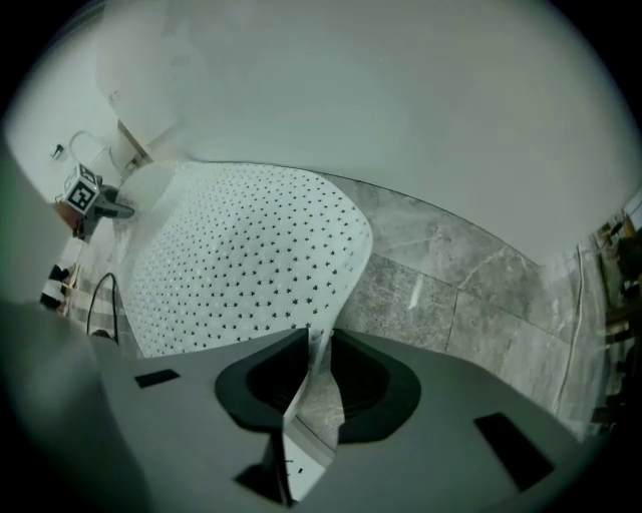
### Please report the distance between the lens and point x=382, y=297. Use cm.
15.4 centimetres

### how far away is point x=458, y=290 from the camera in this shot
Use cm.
14.3 centimetres

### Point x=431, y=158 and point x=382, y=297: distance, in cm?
18.0 centimetres

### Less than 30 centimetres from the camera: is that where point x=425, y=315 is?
Yes

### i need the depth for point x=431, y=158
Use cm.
14.3 centimetres

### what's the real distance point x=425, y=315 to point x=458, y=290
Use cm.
5.7 centimetres

